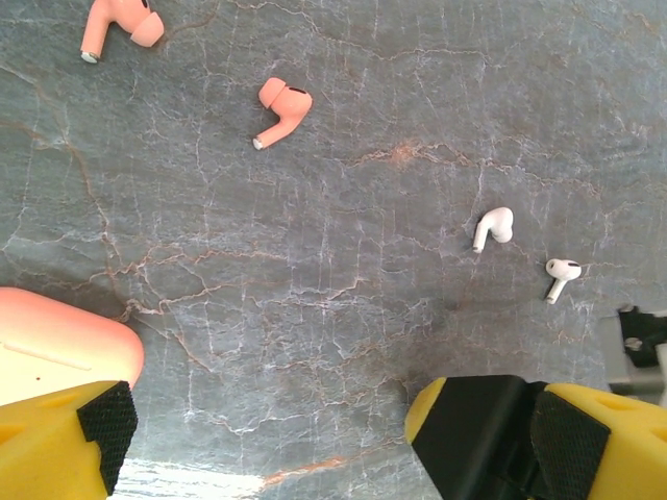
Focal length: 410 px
1. Any idea how far the coral charging case located at (57, 343) is from the surface at (349, 384), in cm?
13.5 cm
2. Tell me the distance from the viewpoint to the coral charging case located at (57, 343). Use cm.
13.5 cm
3. Distance between the surface at (249, 424) and the surface at (142, 172) please
Use cm.
12.1 cm
